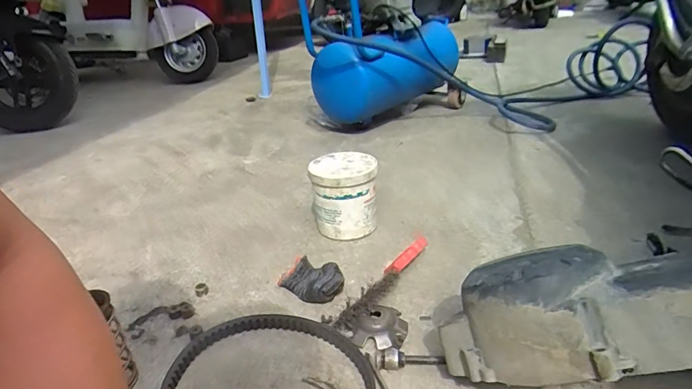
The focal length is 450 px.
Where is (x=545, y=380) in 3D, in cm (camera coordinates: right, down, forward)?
(17.2, 16.0, 38.5)

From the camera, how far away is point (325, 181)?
2.388 ft

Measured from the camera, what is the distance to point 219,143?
48.37 inches

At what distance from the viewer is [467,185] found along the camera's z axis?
961 mm

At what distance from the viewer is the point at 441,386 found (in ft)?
1.623

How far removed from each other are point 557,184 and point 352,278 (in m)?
0.519

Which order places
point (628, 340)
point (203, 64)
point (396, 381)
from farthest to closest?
point (203, 64) → point (396, 381) → point (628, 340)

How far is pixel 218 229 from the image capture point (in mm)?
844

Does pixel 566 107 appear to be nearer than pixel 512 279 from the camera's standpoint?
No

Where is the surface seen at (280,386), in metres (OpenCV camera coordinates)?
(-0.075, 0.220, 0.513)

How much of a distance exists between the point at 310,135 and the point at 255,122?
0.943 ft

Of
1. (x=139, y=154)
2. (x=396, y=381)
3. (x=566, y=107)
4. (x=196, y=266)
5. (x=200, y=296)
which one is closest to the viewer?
(x=396, y=381)

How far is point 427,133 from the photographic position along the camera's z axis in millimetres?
1273

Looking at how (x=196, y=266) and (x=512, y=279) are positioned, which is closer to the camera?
(x=512, y=279)

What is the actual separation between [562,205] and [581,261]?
18.91 inches

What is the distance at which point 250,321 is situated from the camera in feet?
1.947

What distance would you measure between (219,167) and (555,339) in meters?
0.900

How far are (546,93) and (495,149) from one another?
52.6 cm

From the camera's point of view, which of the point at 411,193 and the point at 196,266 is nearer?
the point at 196,266

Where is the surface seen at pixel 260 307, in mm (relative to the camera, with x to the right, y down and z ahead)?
(-122, 162, 638)

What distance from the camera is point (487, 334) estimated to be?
42.7 centimetres

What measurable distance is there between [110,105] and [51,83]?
0.228 meters

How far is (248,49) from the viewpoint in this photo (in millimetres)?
2211
